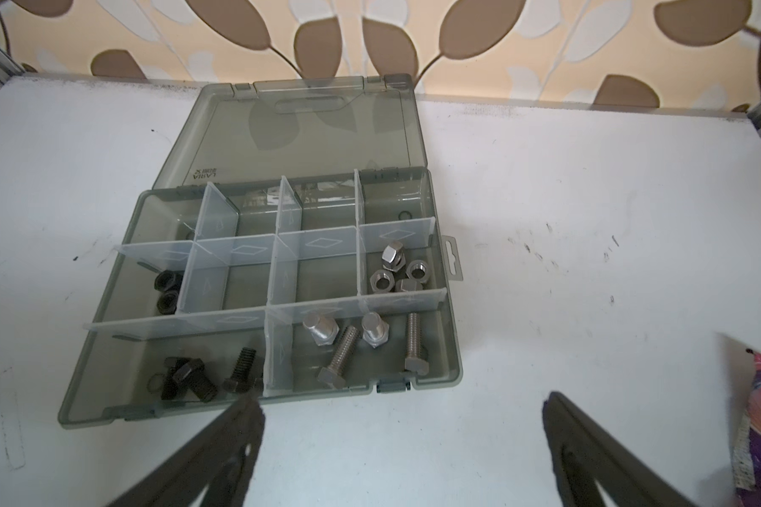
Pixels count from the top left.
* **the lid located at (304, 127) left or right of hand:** left
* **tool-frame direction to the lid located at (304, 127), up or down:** up
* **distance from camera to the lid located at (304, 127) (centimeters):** 39.9
